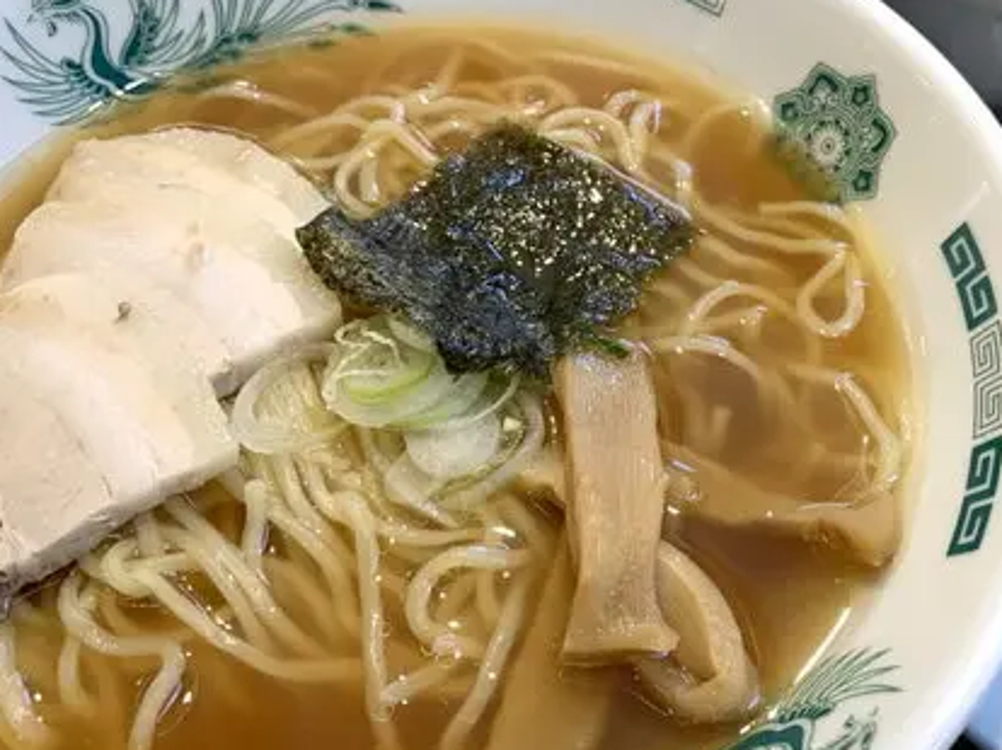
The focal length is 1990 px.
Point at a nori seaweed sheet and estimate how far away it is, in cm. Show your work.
Location: (502, 250)
Edges: (313, 269), (690, 235)
Size in the image = √((690 - 313)² + (269 - 235)²) = 379 px
Actual size ≈ 6.6 cm
Depth = focal length × actual size / size in the image = 1990 × 6.6 / 379 = 34.7 cm
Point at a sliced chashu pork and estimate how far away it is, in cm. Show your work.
Location: (187, 243)
Edges: (52, 189), (340, 306)
Size in the image = √((340 - 52)² + (306 - 189)²) = 311 px
Actual size ≈ 5.3 cm
Depth = focal length × actual size / size in the image = 1990 × 5.3 / 311 = 33.9 cm
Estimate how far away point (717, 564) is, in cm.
32.7
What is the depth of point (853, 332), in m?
0.35
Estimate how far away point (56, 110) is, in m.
0.37
